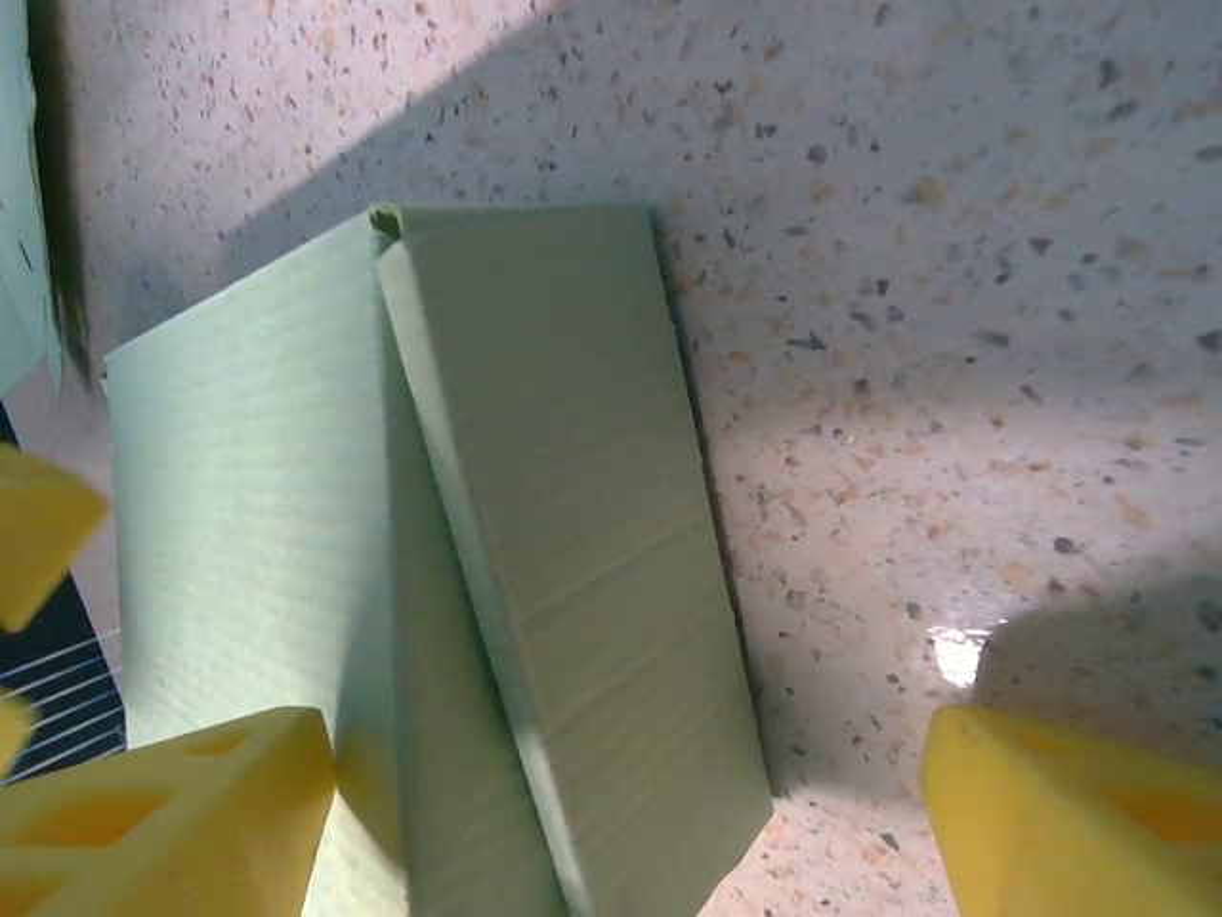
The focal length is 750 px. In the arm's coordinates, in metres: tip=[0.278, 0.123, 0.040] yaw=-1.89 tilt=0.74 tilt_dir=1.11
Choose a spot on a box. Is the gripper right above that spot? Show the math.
Box: at (564, 554)
Where the gripper would land: (624, 744)
Error right in the image ≈ -0.010 m
Error up in the image ≈ 0.022 m
Image right, in the arm's axes = (cos(yaw), sin(yaw)) = (cos(-1.89), sin(-1.89)) = (-0.314, -0.949)
Image up, in the arm's axes = (-sin(yaw), cos(yaw)) = (0.949, -0.314)
Move = error right × image right + error up × image up = -0.010 × (-0.314, -0.949) + 0.022 × (0.949, -0.314) = (0.024, 0.003) m
Target = tip + move = (0.278, 0.123) + (0.024, 0.003) = (0.302, 0.126) m
Length of the move = √(0.024² + 0.003²) = 0.024 m
Lined up (within 0.02 m)? 0.024 ≥ 0.02, so no
